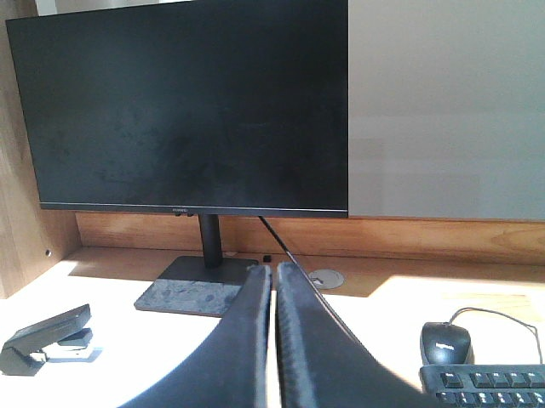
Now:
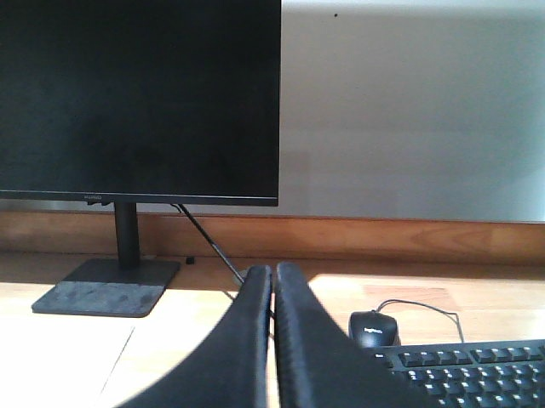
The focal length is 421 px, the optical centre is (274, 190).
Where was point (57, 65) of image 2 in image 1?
[144, 93]
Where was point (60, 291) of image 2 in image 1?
[156, 290]
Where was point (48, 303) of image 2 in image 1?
[147, 301]
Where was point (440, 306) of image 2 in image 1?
[520, 316]
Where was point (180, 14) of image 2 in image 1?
[251, 39]
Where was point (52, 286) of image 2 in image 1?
[150, 284]
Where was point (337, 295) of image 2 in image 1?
[409, 300]
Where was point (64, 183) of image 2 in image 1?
[155, 197]
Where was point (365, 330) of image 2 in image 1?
[437, 345]
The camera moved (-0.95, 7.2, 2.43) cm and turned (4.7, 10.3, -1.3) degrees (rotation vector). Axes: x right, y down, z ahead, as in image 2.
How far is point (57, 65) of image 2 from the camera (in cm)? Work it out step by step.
In image 1: (144, 93)
Lens distortion: small
With the camera's turn undone = (144, 93) rotated by (-4.7, -10.3, 1.3) degrees = (60, 119)
Shift in y = 119 - 65 = 54 px
Pixels from centre = 119 - 190 = -71 px
Depth = (focal length × move down - pixels from centre × move ahead) / shift = (421 × 7.2 - (-71) × 2.43) / 54 = (3031.2 - (-172.53)) / 54 = 3203.73 / 54 = 59.3 cm
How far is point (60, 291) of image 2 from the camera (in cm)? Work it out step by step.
In image 1: (156, 290)
Lens distortion: small
With the camera's turn undone = (156, 290) rotated by (-4.7, -10.3, 1.3) degrees = (62, 332)
Shift in y = 332 - 291 = 41 px
Pixels from centre = 332 - 190 = 142 px
Depth = (focal length × move down - pixels from centre × move ahead) / shift = (421 × 7.2 - 142 × 2.43) / 41 = (3031.2 - 345.06) / 41 = 2686.14 / 41 = 65.5 cm
